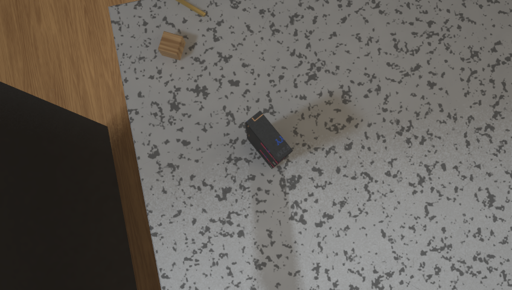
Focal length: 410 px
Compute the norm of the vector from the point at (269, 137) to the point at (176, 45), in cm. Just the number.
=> 23.9
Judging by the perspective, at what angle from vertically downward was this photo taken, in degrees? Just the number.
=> 6
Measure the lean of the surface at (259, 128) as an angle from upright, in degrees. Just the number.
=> 90
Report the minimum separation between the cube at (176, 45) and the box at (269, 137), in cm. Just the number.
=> 16.0
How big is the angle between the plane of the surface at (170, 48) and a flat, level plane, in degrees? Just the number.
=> 0
